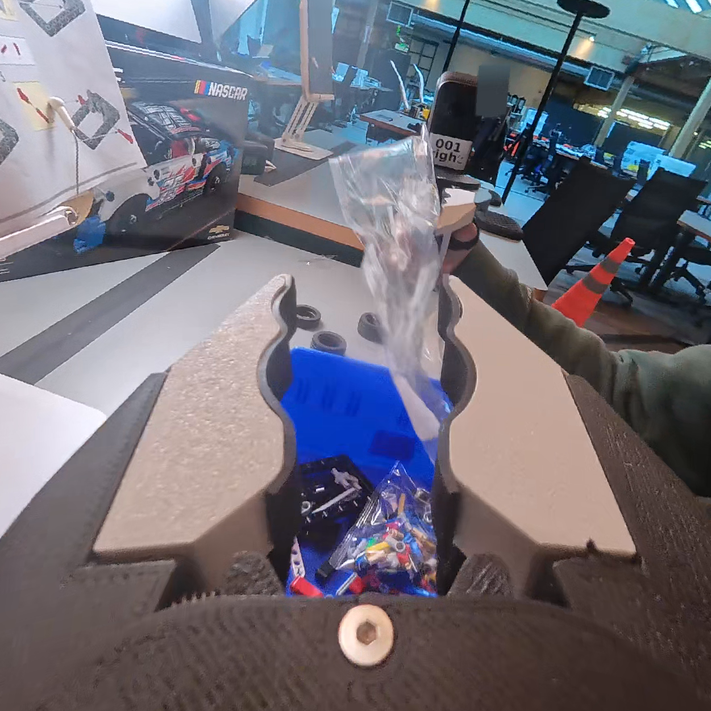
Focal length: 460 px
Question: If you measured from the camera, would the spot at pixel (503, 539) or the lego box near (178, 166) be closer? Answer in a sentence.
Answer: The spot at pixel (503, 539) is in front.

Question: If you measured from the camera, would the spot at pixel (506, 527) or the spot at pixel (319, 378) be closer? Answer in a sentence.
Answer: The spot at pixel (506, 527) is in front.

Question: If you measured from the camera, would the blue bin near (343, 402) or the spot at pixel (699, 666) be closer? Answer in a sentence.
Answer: The spot at pixel (699, 666) is in front.

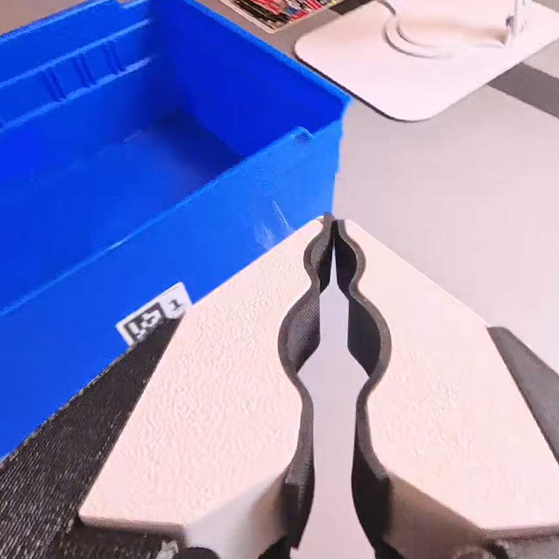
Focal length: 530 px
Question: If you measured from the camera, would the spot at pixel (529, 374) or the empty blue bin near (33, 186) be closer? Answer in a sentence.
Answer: The spot at pixel (529, 374) is in front.

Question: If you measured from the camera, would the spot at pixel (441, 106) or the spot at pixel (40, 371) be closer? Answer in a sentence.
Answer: The spot at pixel (40, 371) is in front.

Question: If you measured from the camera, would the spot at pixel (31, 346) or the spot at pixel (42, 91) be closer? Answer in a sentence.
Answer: The spot at pixel (31, 346) is in front.

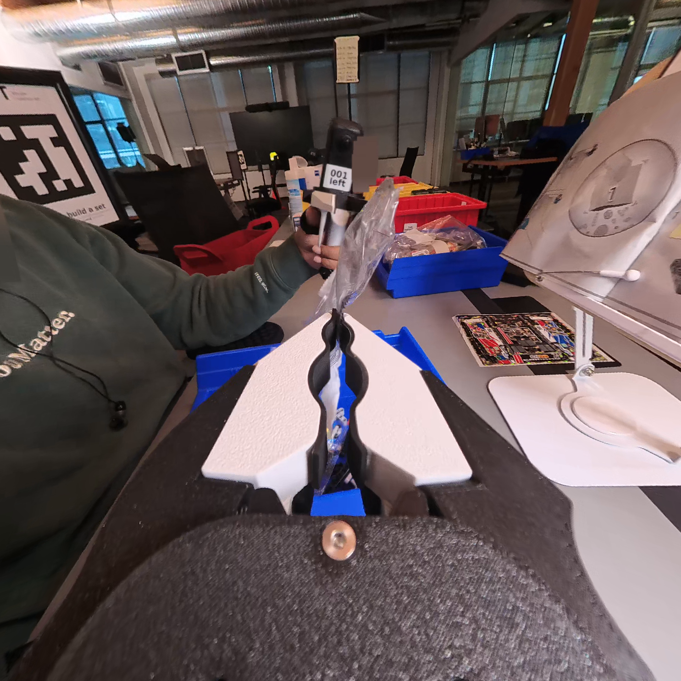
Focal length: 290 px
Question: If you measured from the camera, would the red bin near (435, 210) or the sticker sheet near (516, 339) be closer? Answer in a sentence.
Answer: The sticker sheet is in front.

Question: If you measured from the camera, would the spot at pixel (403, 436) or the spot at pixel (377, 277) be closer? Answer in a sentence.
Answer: The spot at pixel (403, 436) is in front.

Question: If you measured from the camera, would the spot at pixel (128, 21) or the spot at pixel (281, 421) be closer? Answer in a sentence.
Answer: The spot at pixel (281, 421) is in front.

